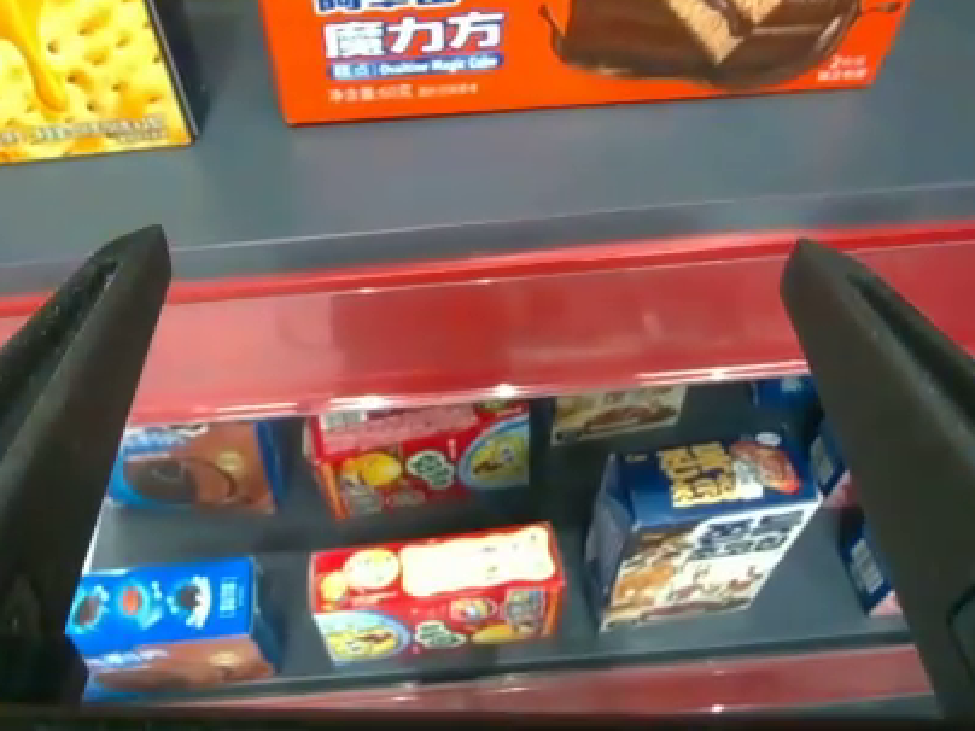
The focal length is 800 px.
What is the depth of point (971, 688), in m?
0.082
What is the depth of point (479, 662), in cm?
48.2
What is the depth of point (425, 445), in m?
0.504
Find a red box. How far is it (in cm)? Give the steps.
Pixel: (457, 589)
Endpoints: (315, 610), (563, 577)
Size in the image = √((563 - 315)² + (610 - 577)²) = 250 px
Actual size ≈ 14.0 cm
Depth = focal length × actual size / size in the image = 800 × 14.0 / 250 = 44.8 cm
